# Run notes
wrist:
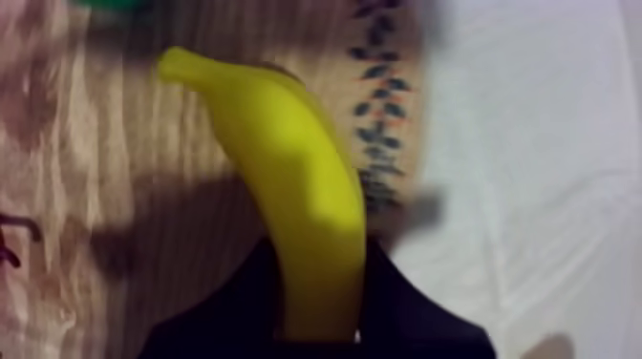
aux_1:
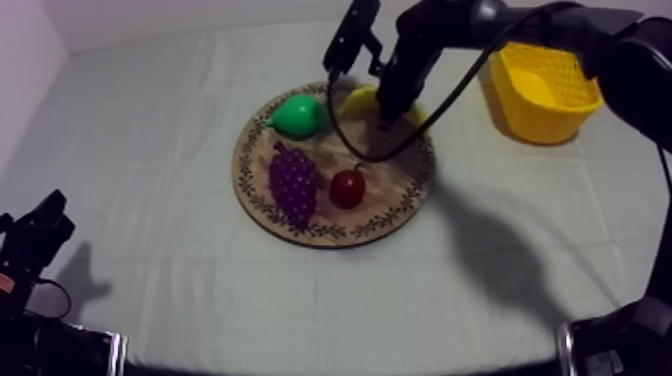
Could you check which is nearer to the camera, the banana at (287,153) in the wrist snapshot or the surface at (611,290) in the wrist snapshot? The banana at (287,153) in the wrist snapshot
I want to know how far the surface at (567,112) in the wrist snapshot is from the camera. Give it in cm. ~19.7 centimetres
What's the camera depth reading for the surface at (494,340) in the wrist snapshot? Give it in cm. ~21.9 centimetres
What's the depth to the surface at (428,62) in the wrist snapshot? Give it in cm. ~15.9 centimetres
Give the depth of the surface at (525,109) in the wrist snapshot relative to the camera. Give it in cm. ~18.5 centimetres
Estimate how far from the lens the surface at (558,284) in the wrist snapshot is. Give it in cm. ~23.2 centimetres
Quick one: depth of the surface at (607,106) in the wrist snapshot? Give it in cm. ~21.2 centimetres
